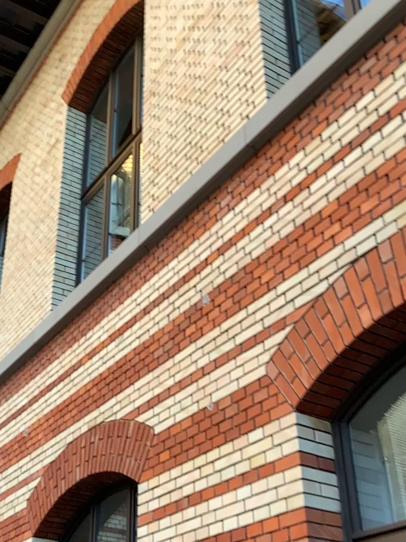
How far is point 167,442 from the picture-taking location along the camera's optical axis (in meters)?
4.78

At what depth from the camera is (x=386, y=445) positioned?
4.10 meters

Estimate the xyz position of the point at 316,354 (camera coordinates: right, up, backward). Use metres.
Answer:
(0.58, -0.43, -3.88)

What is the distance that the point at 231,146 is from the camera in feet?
16.4

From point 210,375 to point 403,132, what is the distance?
1810 millimetres

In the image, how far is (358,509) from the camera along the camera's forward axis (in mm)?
3784

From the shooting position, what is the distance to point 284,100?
4698 mm

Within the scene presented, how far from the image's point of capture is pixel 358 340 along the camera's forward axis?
12.0ft

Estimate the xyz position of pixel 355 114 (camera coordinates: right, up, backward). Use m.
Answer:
(0.83, 0.85, -4.24)

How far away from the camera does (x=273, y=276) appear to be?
442 centimetres

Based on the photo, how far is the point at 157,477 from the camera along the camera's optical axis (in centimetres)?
473

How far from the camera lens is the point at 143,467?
4.86 m

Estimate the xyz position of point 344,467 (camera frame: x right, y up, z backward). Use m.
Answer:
(0.71, -0.98, -3.73)
